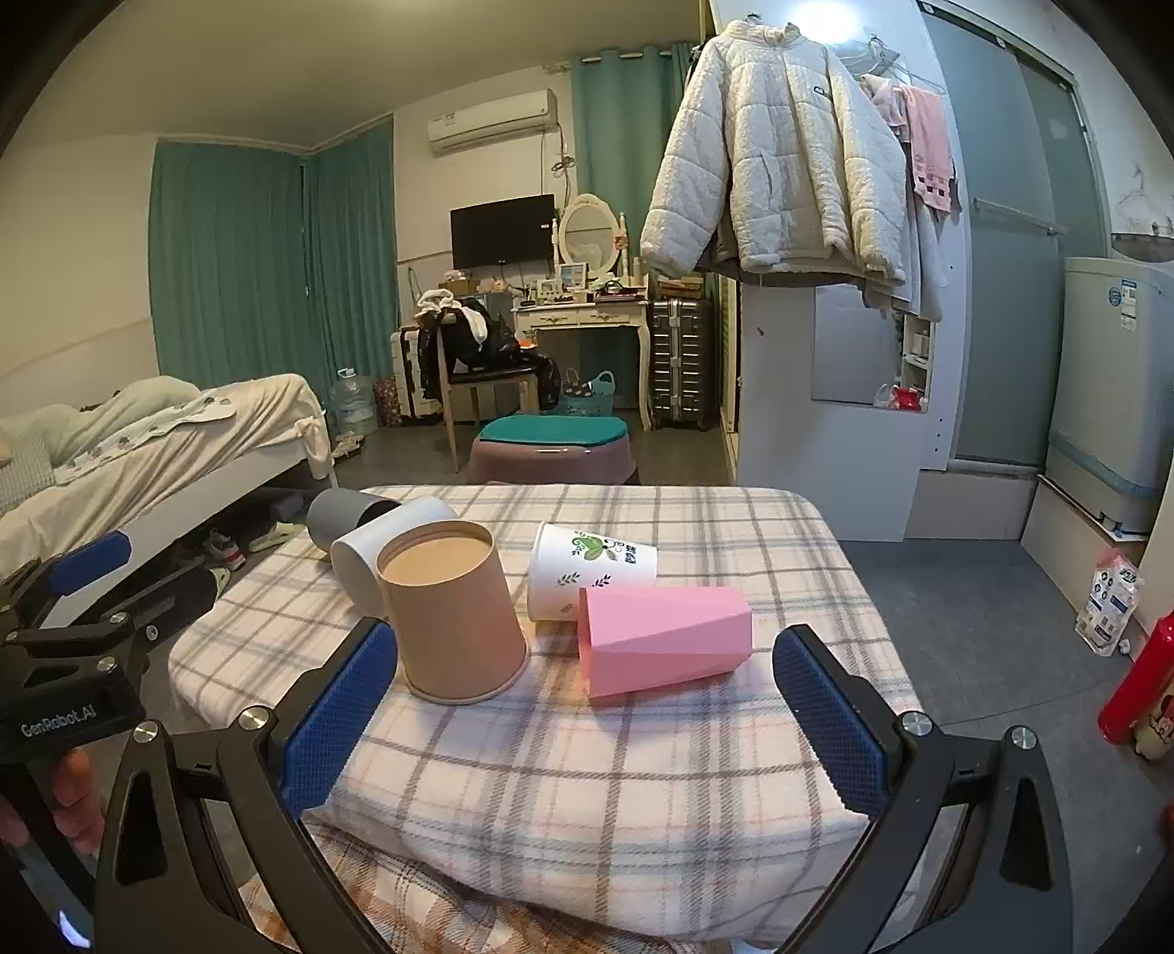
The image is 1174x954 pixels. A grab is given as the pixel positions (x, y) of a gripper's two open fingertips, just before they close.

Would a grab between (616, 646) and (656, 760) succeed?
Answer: No

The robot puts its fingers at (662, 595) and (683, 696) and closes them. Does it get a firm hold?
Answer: Yes

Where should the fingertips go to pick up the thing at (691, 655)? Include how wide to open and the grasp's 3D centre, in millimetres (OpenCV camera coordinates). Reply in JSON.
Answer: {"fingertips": [[577, 600], [623, 702]], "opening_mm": 88, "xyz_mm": [6, 84, 241]}

